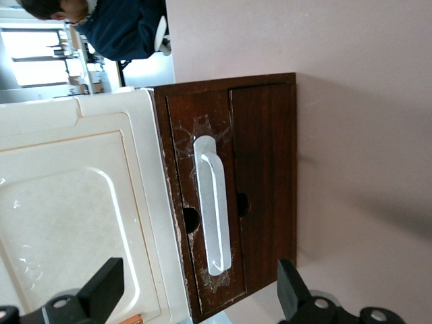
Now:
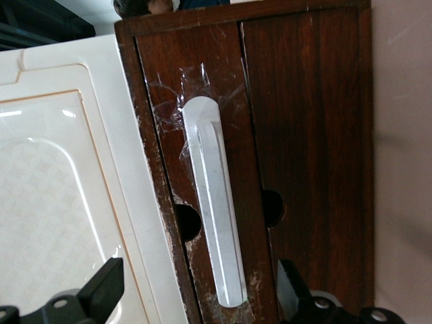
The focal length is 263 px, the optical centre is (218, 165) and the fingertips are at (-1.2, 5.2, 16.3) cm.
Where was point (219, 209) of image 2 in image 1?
[222, 208]
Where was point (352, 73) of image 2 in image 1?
[287, 121]
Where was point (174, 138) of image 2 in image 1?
[187, 163]
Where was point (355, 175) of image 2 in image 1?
[288, 179]
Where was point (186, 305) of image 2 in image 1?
[187, 279]
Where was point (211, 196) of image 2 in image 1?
[217, 200]
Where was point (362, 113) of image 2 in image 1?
[292, 143]
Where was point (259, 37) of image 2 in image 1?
[240, 99]
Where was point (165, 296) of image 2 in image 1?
[171, 276]
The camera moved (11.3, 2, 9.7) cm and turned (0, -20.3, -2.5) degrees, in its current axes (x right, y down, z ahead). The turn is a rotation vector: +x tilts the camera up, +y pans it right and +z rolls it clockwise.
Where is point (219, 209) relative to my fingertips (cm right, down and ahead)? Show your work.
In image 1: (222, 208)
Lens distortion: small
With the camera's turn undone = (222, 208) rotated by (0, 20.3, 2.5) degrees = (318, 213)
Shift in x = 318 - 219 = 99 px
Pixels from centre = 318 - 218 = 100 px
Depth = (focal length · move right - pixels from centre · move ahead) / shift = (263 · 11.3 - 100 · 9.7) / 99 = (2971.9 - 970) / 99 = 2001.9 / 99 = 20.2 cm
Right of the camera = (x - centre x) · depth / focal length = (219 - 218) · 20.2 / 263 = 0.1 cm
Down from the camera = (y - centre y) · depth / focal length = (209 - 165) · 20.2 / 263 = 3.4 cm
Offset = (right, down, depth) - fingertips = (0.1, 3.4, 20.2) - (-1.2, 5.2, 16.3) = (1.3, -1.8, 3.9) cm
Between the fingers? no
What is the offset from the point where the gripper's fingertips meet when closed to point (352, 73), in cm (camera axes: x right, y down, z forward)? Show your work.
In image 1: (287, 121)
Lens distortion: small
With the camera's turn undone = (287, 121) rotated by (0, 20.3, 2.5) degrees = (405, 119)
Shift in x = 405 - 352 = 53 px
Pixels from centre = 405 - 218 = 187 px
Depth = (focal length · move right - pixels from centre · move ahead) / shift = (263 · 11.3 - 187 · 9.7) / 53 = (2971.9 - 1813.9) / 53 = 1158 / 53 = 21.8 cm
Right of the camera = (x - centre x) · depth / focal length = (352 - 218) · 21.8 / 263 = 11.1 cm
Down from the camera = (y - centre y) · depth / focal length = (73 - 165) · 21.8 / 263 = -7.6 cm
Offset = (right, down, depth) - fingertips = (11.1, -7.6, 21.8) - (-1.2, 5.2, 16.3) = (12.3, -12.8, 5.5) cm
Between the fingers? no
